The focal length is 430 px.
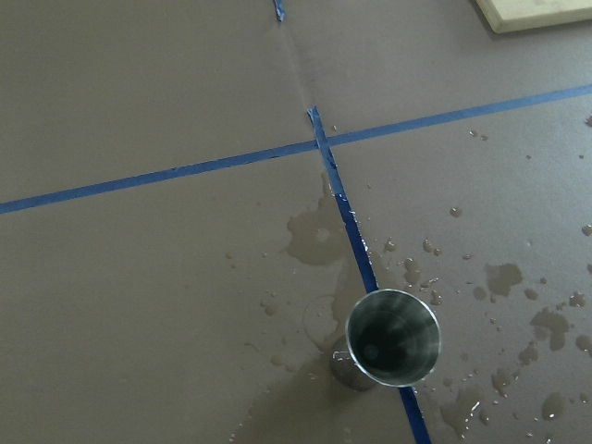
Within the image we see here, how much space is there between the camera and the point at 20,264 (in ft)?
1.131

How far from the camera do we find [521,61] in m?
0.437

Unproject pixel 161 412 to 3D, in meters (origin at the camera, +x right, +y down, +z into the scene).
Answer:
(-0.096, 0.133, 0.305)

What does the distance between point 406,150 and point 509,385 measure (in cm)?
20.9

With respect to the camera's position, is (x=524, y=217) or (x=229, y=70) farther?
(x=229, y=70)

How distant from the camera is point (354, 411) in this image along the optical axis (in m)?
0.307

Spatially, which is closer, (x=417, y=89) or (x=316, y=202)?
(x=316, y=202)

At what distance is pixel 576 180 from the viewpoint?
1.261 feet

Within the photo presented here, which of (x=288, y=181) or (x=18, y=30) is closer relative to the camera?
(x=288, y=181)

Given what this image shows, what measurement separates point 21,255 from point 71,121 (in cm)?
13.2

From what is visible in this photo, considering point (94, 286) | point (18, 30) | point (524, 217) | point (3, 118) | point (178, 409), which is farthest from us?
point (18, 30)

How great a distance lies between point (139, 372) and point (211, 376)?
53mm

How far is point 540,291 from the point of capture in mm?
344

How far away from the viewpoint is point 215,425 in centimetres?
30.2

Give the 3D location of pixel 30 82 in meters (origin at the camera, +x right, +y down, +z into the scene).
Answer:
(-0.257, -0.137, 0.414)

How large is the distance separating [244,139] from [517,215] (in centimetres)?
24.9

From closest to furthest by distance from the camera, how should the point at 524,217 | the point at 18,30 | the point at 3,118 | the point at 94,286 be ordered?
the point at 94,286, the point at 524,217, the point at 3,118, the point at 18,30

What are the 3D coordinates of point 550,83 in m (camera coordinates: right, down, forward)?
(0.253, -0.140, 0.427)

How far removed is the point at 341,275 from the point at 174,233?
142 millimetres

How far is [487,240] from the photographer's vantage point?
0.360m

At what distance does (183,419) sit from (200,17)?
0.385 meters

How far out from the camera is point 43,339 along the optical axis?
323 millimetres

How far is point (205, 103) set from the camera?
409 millimetres
